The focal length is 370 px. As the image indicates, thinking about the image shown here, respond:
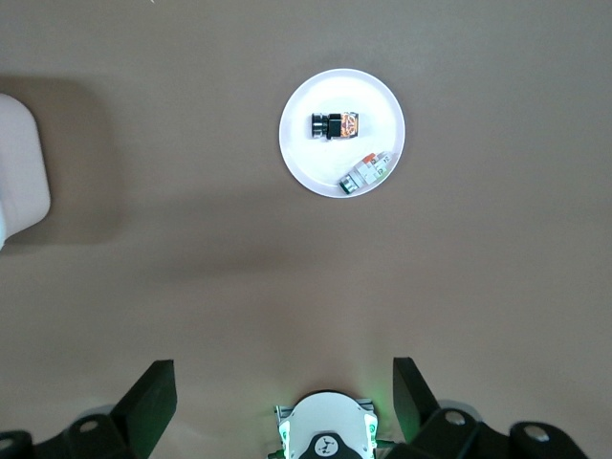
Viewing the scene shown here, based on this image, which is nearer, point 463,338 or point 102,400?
point 463,338

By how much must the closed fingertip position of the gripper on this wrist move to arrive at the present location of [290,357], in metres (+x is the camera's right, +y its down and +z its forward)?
(-0.022, 0.169, 0.507)

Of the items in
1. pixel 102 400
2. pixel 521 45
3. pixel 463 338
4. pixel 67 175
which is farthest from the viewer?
pixel 102 400

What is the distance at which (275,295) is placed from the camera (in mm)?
636

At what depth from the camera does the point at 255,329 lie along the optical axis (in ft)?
2.148

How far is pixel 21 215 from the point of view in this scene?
51.3cm

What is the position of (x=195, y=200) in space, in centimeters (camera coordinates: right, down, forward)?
(-17.9, -4.9, 58.9)

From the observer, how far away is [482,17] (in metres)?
0.510

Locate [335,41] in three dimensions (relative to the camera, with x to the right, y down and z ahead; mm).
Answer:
(38, -268, 521)

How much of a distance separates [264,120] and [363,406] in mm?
550

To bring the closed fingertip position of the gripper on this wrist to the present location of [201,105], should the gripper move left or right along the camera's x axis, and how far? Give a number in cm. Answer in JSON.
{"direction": "left", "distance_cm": 14.7}

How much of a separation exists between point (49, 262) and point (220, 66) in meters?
0.436

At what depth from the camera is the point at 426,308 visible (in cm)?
64.0

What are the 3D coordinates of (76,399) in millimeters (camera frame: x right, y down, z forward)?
(-443, 323, 703)

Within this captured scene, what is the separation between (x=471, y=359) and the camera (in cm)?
67.0

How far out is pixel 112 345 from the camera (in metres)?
0.667

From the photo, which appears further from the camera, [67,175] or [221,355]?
[221,355]

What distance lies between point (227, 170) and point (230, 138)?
0.164 feet

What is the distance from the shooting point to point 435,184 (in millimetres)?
578

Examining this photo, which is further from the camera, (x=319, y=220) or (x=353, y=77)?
(x=319, y=220)

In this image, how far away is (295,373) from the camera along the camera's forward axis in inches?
26.82

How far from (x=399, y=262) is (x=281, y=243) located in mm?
198

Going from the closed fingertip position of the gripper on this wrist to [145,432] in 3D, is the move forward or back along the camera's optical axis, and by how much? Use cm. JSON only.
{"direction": "back", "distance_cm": 4.1}

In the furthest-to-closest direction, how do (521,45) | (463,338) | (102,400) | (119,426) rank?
(102,400) > (463,338) > (521,45) > (119,426)

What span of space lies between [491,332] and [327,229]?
0.349 metres

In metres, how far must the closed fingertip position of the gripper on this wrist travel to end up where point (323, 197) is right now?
0.438

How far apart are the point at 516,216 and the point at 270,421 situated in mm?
580
